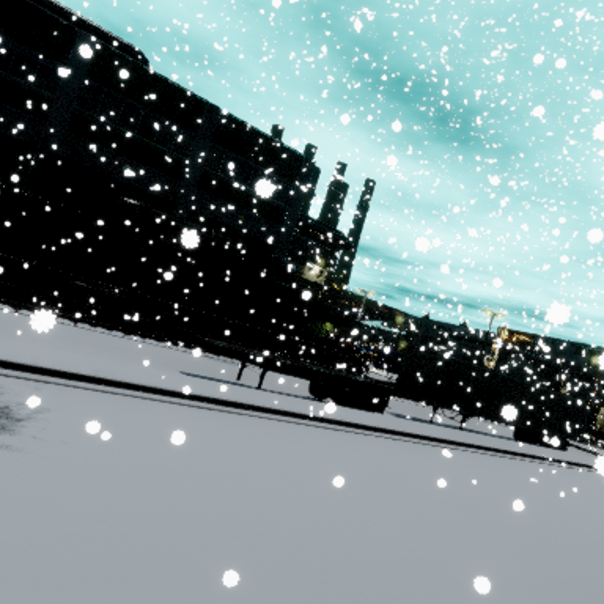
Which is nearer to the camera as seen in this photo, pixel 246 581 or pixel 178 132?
pixel 246 581

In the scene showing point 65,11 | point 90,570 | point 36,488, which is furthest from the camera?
point 65,11

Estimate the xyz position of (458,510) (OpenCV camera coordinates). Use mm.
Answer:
(3590, 4749, 11272)

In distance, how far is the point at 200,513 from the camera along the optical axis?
23.7 feet

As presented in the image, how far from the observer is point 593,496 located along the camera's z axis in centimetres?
1882

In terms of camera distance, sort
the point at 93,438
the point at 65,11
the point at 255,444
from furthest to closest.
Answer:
the point at 65,11
the point at 255,444
the point at 93,438

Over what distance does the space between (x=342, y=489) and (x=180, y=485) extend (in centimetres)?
367

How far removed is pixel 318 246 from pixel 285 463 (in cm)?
4881

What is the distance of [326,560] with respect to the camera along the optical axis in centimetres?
684

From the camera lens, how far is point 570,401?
97.3ft

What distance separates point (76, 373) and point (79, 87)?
2278cm

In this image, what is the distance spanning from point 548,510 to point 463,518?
16.2 feet

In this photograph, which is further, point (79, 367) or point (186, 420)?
point (79, 367)

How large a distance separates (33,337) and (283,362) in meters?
9.14

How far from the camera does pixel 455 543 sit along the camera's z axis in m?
9.01

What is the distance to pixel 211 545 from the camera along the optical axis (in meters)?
6.38

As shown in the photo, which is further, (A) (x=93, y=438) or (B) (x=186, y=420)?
(B) (x=186, y=420)

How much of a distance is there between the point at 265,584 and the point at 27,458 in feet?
13.1

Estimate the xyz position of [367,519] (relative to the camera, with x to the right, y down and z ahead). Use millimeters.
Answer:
(1190, 3891, 8932)

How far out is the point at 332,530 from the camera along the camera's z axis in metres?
7.96

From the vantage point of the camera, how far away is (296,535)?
738 cm

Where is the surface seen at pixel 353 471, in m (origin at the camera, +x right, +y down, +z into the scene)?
(1.26, 4.06, 12.03)

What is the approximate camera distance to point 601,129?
313 cm
